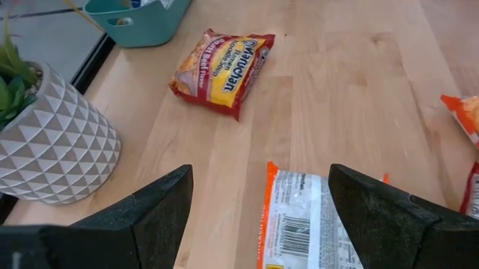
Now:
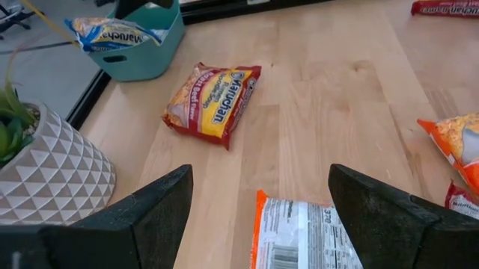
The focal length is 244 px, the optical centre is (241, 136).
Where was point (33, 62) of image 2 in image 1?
[32, 28]
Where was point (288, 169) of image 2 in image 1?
[300, 142]
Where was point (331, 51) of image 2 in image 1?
[350, 21]
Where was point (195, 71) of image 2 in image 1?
[205, 37]
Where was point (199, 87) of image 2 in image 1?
[209, 53]
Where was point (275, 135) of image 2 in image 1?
[287, 108]
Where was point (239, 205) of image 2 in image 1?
[248, 177]
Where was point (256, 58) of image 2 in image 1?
[269, 26]
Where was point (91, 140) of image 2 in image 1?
[96, 106]
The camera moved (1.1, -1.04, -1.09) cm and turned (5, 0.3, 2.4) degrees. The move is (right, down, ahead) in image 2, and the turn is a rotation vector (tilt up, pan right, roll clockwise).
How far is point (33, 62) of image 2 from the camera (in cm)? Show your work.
Match in image 1: (32, 28)
Lens distortion: small
Without the rotation = (32, 28) rotated by (-5, -0.3, -2.4) degrees = (33, 61)
Shift in y = 61 − 62 = -1 px, too small to triangulate
Depth ≈ 262.2 cm
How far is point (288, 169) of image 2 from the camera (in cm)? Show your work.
Match in image 1: (300, 142)
Lens distortion: small
Without the rotation = (300, 142) rotated by (-5, -0.3, -2.4) degrees = (300, 161)
Shift in x = 300 − 288 = 12 px
Pixels from centre = 300 − 241 = 59 px
Depth = (focal length × move right − pixels from centre × move ahead) / shift = (244 × 1.1 − 59 × (-1.09)) / 12 = (268.4 − (-64.31)) / 12 = 332.71 / 12 = 27.7 cm
